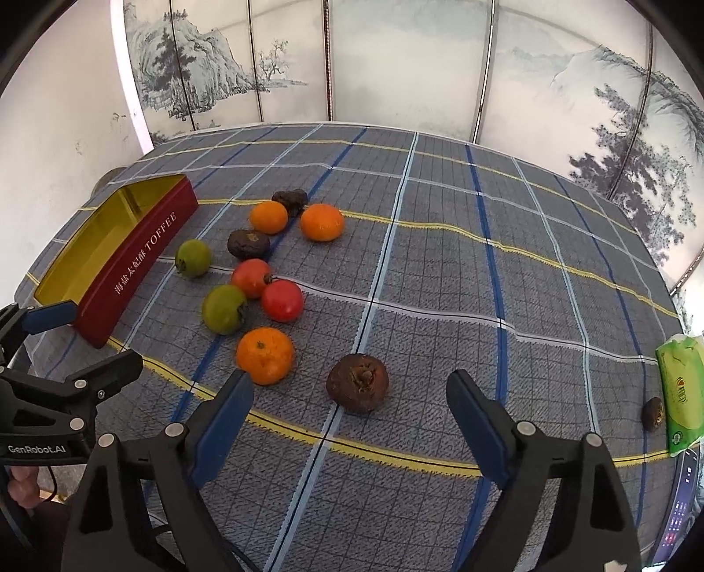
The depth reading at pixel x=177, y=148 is 50.9 cm.
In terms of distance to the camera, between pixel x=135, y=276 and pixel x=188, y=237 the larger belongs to pixel x=188, y=237.
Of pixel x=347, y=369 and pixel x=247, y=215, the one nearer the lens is pixel x=347, y=369.
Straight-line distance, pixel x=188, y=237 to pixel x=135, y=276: 7.9 cm.
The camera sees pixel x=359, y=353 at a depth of 16.6 cm.
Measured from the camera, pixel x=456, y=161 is 38.3 cm away.
